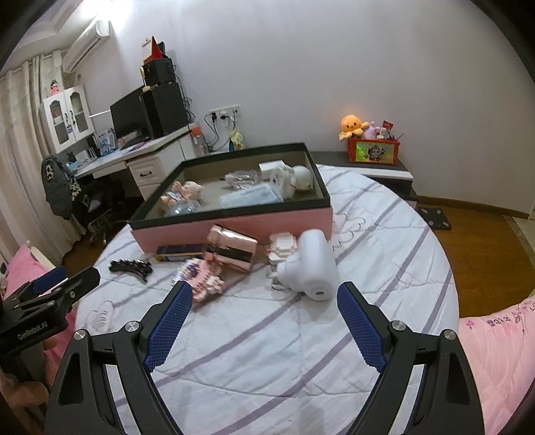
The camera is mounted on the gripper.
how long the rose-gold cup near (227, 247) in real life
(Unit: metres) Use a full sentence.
The longest measurement of the rose-gold cup near (227, 247) is around 0.05 m.

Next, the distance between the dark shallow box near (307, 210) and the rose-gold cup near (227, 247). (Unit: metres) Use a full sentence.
The actual distance between the dark shallow box near (307, 210) and the rose-gold cup near (227, 247) is close to 0.10 m.

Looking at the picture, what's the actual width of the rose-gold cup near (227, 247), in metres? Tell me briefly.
The rose-gold cup near (227, 247) is approximately 0.04 m in width.

